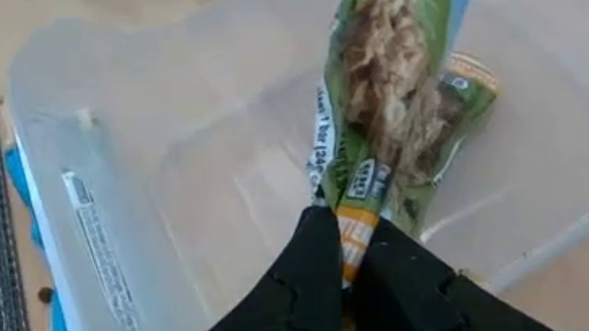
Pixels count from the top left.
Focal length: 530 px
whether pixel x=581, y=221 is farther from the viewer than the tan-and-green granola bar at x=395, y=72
Yes
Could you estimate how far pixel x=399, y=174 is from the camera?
90 mm
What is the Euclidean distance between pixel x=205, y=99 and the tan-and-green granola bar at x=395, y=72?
157 mm
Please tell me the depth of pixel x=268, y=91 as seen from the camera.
235 mm
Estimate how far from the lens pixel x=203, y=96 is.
239 mm
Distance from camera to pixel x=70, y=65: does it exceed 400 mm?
No
